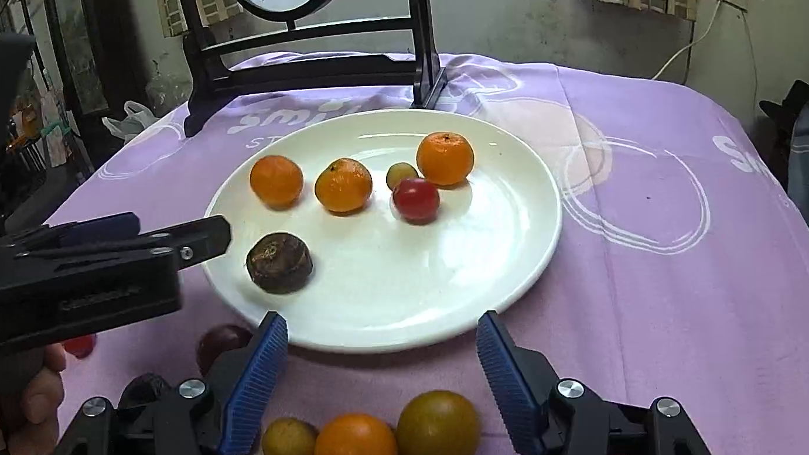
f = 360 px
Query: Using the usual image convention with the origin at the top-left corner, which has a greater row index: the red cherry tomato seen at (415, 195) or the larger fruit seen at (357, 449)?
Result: The larger fruit.
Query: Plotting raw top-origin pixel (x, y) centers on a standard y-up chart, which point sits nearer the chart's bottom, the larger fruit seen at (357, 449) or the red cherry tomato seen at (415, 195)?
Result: The red cherry tomato.
